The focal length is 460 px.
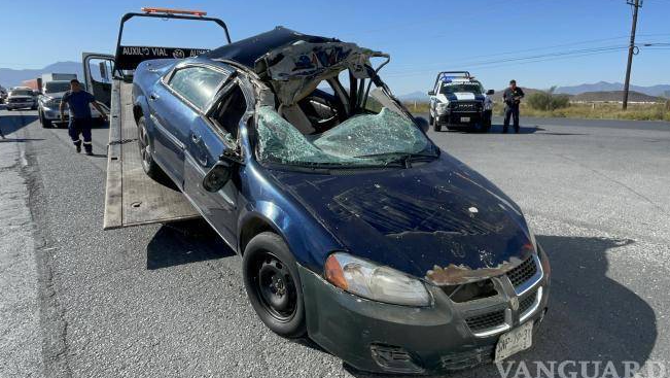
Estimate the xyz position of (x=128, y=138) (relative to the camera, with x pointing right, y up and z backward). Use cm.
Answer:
(-258, 63, -596)

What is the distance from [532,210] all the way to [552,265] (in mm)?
1761

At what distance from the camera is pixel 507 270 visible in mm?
2344

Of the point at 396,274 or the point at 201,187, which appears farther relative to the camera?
the point at 201,187

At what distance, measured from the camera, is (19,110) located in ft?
110

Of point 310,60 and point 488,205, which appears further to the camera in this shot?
point 310,60

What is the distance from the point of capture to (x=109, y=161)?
5.24 metres

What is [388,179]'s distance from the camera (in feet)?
9.87

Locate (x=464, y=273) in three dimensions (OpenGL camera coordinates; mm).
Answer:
(638, -414, -2234)

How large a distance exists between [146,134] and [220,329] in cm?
286

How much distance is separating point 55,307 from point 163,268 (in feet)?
2.66

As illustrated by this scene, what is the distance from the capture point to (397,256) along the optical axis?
2.26m

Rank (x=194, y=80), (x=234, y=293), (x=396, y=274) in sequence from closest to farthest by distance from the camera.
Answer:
(x=396, y=274)
(x=234, y=293)
(x=194, y=80)

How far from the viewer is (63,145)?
1141cm

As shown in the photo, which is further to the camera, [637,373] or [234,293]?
[234,293]

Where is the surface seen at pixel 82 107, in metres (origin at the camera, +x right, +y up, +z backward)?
(-5.09, 1.65, -9.69)

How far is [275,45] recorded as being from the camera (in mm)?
4235

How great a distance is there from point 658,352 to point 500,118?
76.5 feet

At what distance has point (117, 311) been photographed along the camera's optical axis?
10.5 feet

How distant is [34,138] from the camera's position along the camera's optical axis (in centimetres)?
1338

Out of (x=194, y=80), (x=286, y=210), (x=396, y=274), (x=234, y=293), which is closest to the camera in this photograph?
(x=396, y=274)

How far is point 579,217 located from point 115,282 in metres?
4.75

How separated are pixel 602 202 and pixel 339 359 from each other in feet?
15.7
